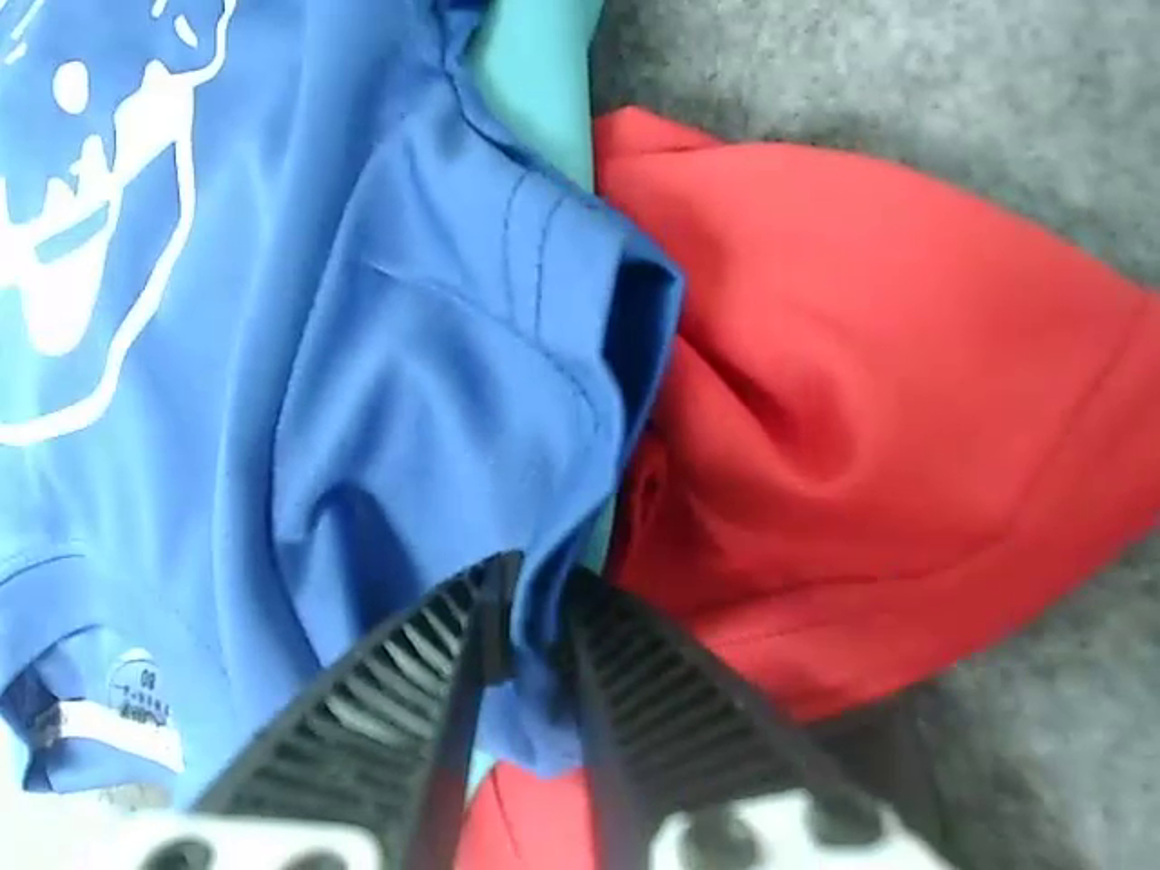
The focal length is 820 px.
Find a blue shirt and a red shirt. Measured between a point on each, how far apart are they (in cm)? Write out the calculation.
Blue shirt: at (365, 365), depth ≈ 12.0 cm
Red shirt: at (852, 417), depth ≈ 10.5 cm
Offset in the image plane ≈ 6.7 cm
Depth offset = 12.0 - 10.5 = 1.5 cm
Straight-line distance = sqrt(offset in the image plane^2 + depth offset^2) = sqrt(6.7^2 + 1.5^2) = 6.9 cm
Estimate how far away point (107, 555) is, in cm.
18.5
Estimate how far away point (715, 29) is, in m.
0.156
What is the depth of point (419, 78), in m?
0.120
